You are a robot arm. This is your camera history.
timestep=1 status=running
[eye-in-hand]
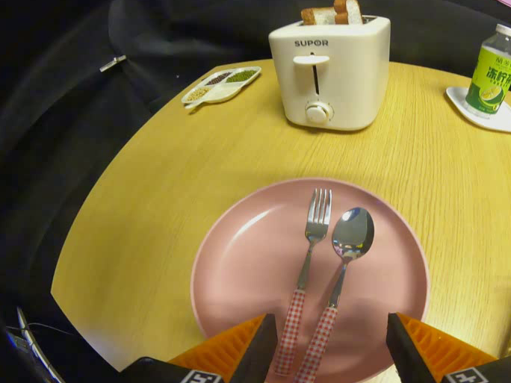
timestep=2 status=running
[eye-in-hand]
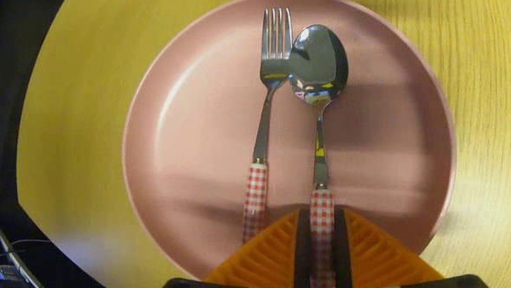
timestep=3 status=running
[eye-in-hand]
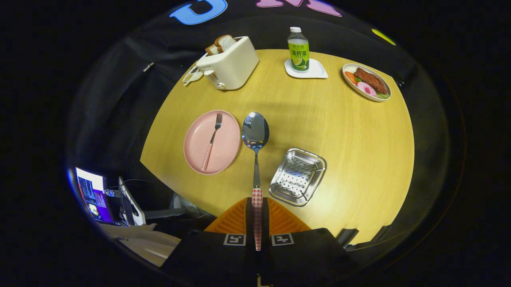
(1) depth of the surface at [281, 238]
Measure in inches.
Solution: 2.4
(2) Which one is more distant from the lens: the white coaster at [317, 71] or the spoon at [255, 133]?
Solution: white coaster
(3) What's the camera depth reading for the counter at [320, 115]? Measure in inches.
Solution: 11.9
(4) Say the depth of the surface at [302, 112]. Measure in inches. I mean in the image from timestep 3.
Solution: 12.5
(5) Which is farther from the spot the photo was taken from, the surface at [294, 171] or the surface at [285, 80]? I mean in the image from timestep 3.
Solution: surface at [285, 80]
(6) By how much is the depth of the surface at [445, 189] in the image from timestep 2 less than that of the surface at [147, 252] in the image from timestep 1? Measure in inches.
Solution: 6.9
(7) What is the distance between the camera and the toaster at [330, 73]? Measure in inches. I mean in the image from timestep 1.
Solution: 9.1
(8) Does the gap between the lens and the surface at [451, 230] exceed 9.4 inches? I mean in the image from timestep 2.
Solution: no
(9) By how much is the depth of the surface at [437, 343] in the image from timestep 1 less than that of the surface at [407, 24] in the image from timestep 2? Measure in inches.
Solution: 2.9
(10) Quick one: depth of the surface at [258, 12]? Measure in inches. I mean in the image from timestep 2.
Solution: 6.6
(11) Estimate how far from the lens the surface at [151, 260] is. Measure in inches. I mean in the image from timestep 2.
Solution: 8.5
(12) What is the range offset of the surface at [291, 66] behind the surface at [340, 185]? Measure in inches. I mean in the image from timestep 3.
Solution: 4.4
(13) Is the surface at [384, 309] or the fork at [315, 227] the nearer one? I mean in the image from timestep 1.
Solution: surface at [384, 309]
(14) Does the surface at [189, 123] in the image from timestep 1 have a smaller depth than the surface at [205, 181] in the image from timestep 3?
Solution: no
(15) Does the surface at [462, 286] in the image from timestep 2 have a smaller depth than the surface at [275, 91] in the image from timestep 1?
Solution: yes
